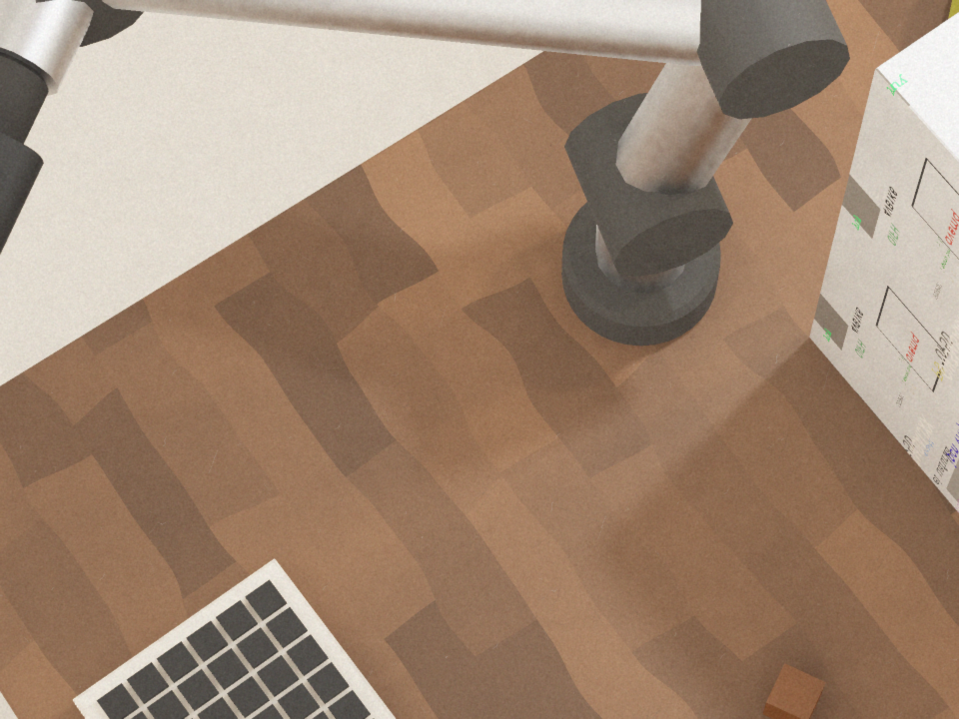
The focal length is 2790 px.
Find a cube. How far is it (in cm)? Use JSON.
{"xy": [793, 695], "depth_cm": 145.1}
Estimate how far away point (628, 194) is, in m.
1.428
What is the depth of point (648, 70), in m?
1.621
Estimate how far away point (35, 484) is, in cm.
152.6
